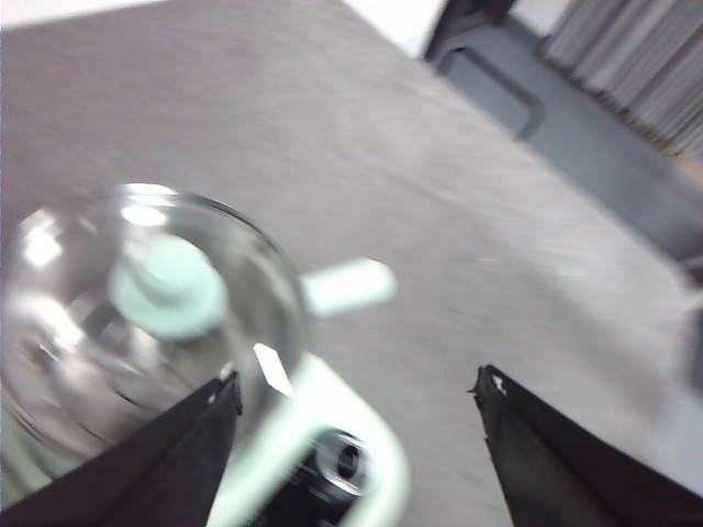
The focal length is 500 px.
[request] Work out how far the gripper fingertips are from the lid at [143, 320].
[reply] Around 0.158 meters
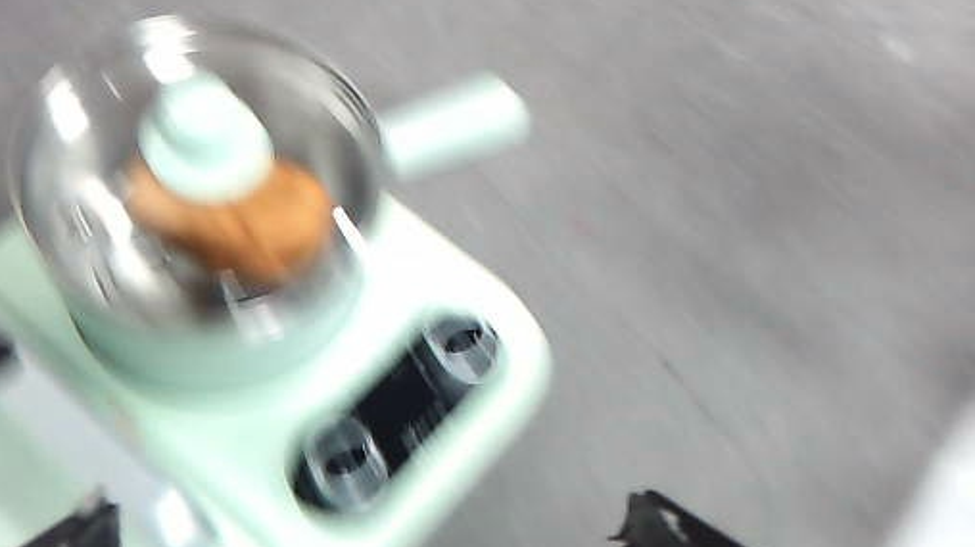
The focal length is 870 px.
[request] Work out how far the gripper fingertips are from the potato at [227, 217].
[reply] Around 0.253 meters
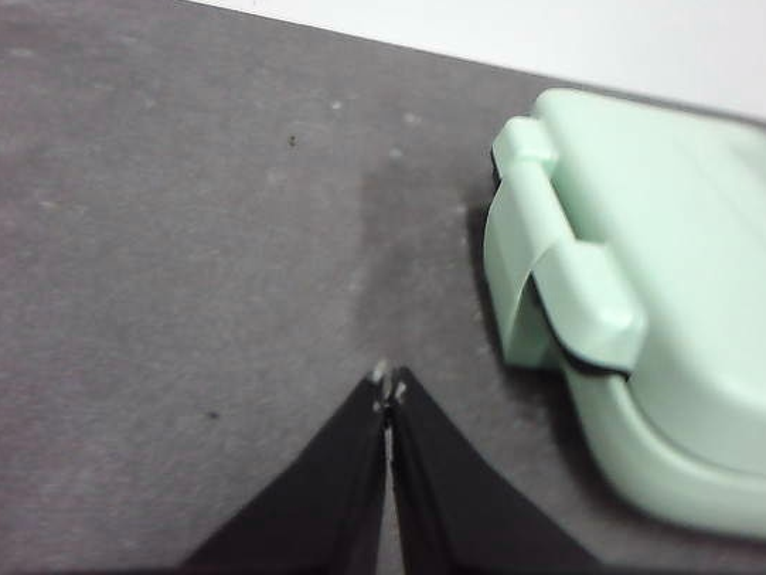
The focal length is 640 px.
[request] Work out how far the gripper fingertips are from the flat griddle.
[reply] Around 0.145 meters
